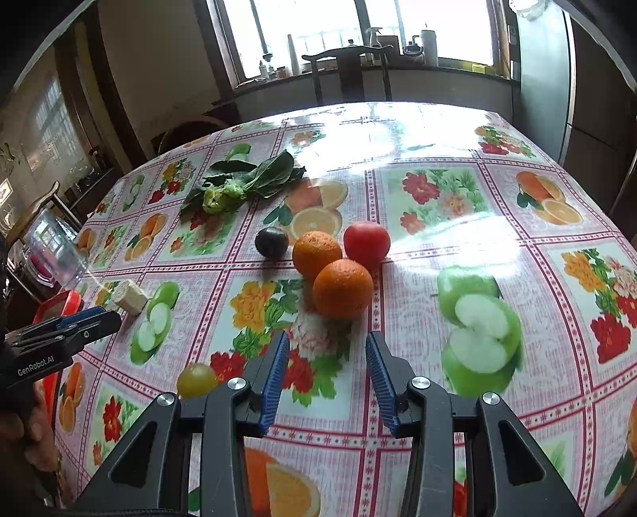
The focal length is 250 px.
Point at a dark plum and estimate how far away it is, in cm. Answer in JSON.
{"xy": [272, 241], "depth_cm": 18.6}
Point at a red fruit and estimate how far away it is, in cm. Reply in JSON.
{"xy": [366, 241], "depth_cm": 16.1}
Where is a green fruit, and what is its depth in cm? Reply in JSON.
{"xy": [197, 380], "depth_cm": 11.8}
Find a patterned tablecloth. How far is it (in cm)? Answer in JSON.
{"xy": [398, 278], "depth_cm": 16.1}
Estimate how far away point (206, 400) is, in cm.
6.9
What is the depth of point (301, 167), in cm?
24.6
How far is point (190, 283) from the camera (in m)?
0.20
